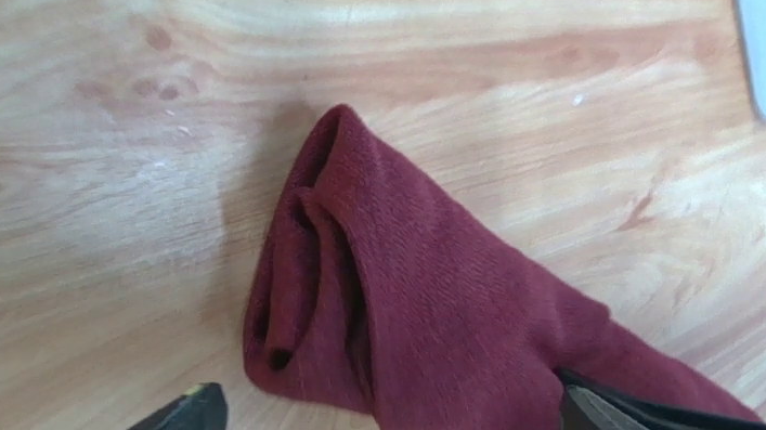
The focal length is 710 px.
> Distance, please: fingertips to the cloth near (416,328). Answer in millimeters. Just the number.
35
